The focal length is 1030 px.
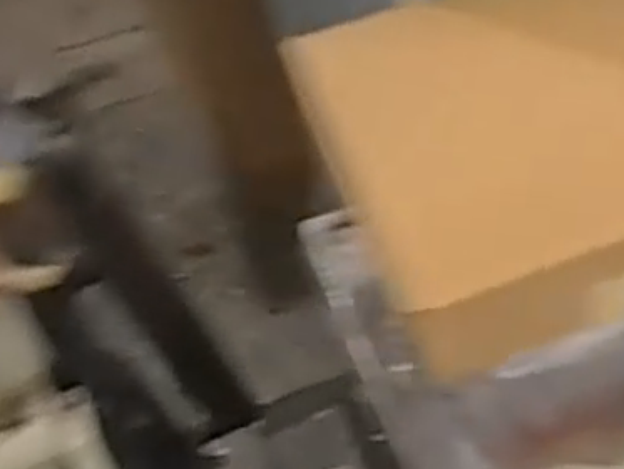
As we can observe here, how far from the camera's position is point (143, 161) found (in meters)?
2.100

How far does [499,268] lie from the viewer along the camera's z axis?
2.082 ft

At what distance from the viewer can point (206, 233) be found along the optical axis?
6.111 ft

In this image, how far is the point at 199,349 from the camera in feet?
3.048

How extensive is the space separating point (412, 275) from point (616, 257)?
0.128 metres

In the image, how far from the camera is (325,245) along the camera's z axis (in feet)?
2.862

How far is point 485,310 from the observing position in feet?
1.960

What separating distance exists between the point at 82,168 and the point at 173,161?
4.866 ft

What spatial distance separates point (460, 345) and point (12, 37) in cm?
183.8

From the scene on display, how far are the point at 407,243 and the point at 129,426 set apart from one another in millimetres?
331

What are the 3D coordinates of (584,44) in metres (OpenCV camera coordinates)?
(0.195, -0.136, 0.717)

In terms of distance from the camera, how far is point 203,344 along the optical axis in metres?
0.931

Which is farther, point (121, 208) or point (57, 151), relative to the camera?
point (121, 208)

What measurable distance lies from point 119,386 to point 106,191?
0.910 ft

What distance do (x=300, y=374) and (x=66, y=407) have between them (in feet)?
3.497

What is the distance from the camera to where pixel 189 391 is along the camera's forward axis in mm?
967

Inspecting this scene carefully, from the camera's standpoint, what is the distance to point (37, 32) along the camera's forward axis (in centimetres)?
224.8

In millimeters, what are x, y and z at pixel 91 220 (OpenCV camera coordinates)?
(-125, -9, 624)

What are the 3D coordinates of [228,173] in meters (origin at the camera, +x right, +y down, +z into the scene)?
(-0.140, -0.106, 1.825)
